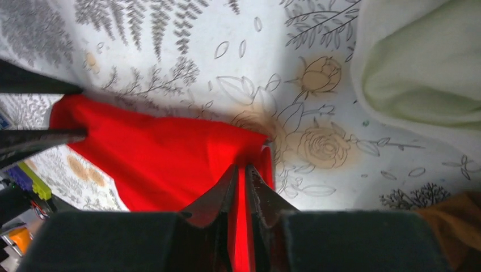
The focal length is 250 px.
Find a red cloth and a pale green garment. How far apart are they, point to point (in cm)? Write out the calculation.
Red cloth: pixel (165, 156), depth: about 18.5 cm
Pale green garment: pixel (421, 79), depth: about 8.9 cm
Offset in the image plane: about 12.9 cm
Depth offset = 18.5 - 8.9 = 9.6 cm
Distance = sqrt(offset in the image plane^2 + depth offset^2) = sqrt(12.9^2 + 9.6^2) = 16.1 cm
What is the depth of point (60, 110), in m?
0.221
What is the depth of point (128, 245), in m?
0.031
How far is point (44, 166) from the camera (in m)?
0.396
